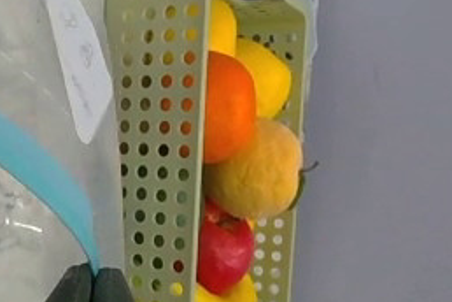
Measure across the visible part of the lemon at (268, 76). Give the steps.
Physical size ≈ 5.8 cm
Opposite edges: (257, 43), (279, 109)
Apparent size = √((279 - 257)² + (109 - 43)²) = 70 px
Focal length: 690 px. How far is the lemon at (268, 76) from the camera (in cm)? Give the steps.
Depth = focal length · physical size / apparent size = 690 · 5.8 / 70 = 57.2 cm
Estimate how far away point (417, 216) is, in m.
0.85
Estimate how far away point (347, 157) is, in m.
0.89
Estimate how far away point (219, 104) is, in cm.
43.9
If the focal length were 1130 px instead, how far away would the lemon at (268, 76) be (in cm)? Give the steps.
Depth = focal length · physical size / apparent size = 1130 · 5.8 / 70 = 93.6 cm
